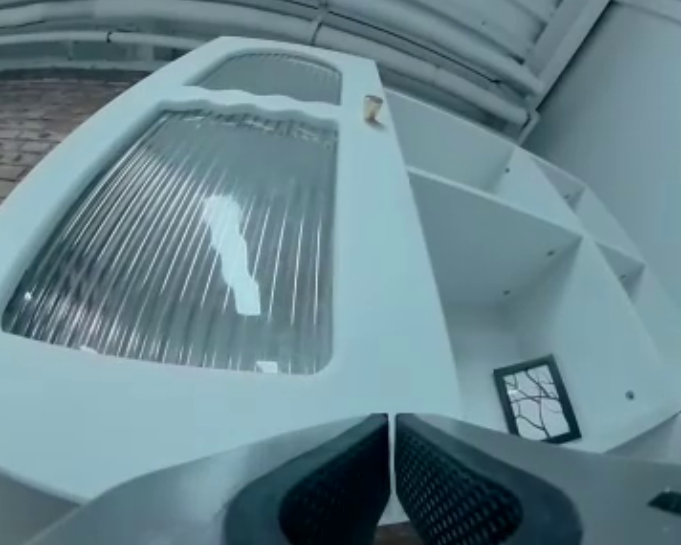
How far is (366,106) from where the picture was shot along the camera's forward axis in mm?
283

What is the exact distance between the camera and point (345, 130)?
253 millimetres

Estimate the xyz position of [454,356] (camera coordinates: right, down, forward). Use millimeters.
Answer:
(194, 147, 461)

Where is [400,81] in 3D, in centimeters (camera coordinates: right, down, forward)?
(23.0, -80.0, 105.5)

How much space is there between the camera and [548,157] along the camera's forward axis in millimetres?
1138

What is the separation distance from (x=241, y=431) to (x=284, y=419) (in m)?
0.018

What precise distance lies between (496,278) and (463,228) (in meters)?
0.163

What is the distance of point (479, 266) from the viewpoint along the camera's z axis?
1.501 ft

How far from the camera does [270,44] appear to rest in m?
0.425

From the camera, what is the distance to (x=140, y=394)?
4.51 inches

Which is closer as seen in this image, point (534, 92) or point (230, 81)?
point (230, 81)

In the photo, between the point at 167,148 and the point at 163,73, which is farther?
the point at 163,73

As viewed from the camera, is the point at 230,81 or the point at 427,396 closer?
the point at 427,396

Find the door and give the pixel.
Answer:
(209,264)

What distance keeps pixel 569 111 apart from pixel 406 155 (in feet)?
3.693

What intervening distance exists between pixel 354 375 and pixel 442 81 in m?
1.249

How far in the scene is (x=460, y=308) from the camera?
1.735 ft

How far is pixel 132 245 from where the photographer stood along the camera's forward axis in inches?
6.38
